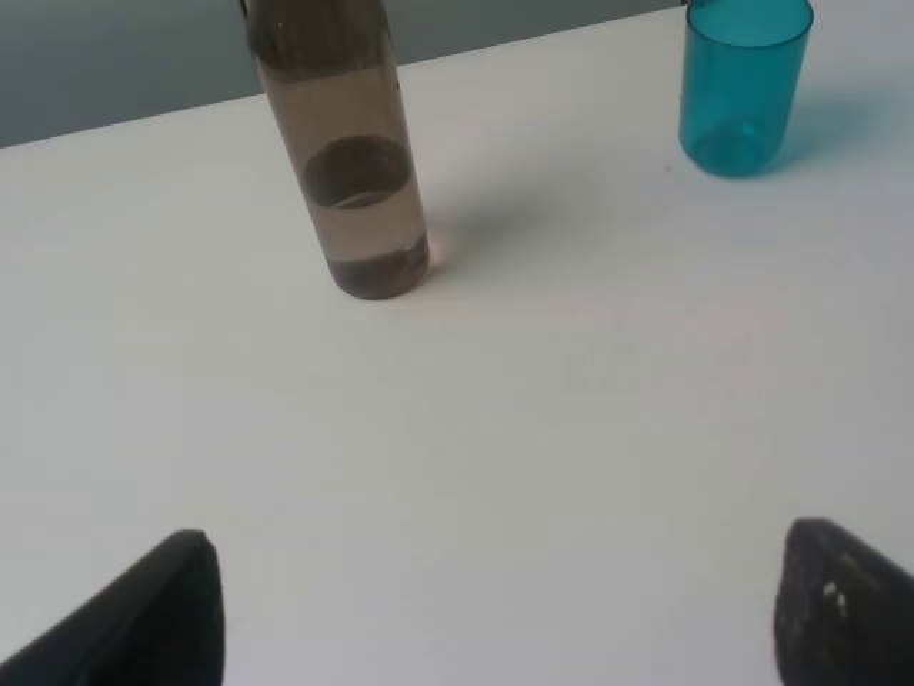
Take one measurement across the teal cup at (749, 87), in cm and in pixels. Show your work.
Physical span ≈ 6.2 cm
Endpoints: (682, 81), (794, 91)
Span in the image = √((794 − 682)² + (91 − 81)²) = 112 px
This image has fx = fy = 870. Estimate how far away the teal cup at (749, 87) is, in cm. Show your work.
Depth = focal length × physical span ÷ span in the image = 870 × 6.2 ÷ 112 = 48.2 cm
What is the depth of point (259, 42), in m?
0.377
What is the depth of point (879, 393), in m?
0.421
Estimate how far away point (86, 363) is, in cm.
47.7
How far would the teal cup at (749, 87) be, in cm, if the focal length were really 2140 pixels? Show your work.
Depth = focal length × physical span ÷ span in the image = 2140 × 6.2 ÷ 112 = 118.5 cm
